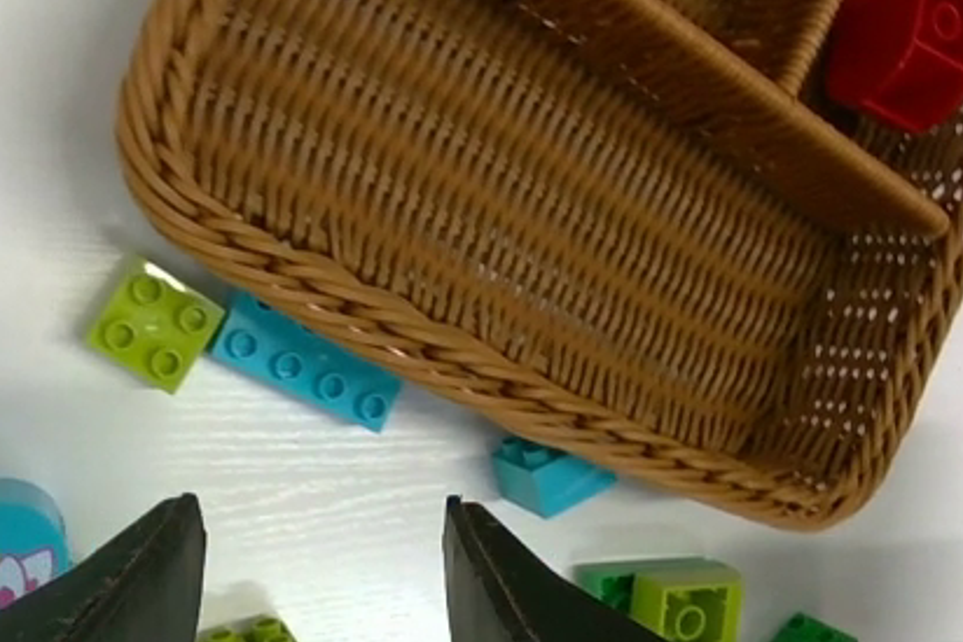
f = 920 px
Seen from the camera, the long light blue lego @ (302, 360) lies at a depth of 29 centimetres.
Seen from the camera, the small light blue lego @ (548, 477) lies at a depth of 32 centimetres.
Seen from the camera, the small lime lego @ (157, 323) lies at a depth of 28 centimetres.
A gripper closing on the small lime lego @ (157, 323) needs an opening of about 3 centimetres.
